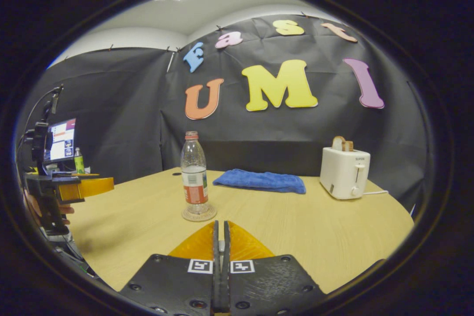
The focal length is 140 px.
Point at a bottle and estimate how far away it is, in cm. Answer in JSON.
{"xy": [193, 161], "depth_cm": 30.2}
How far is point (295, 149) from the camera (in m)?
0.57
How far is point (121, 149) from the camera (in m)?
0.79
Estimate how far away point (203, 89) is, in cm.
82.4
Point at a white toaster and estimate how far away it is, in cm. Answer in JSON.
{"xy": [343, 174], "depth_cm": 29.5}
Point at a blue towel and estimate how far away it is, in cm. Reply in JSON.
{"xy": [267, 181], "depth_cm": 51.4}
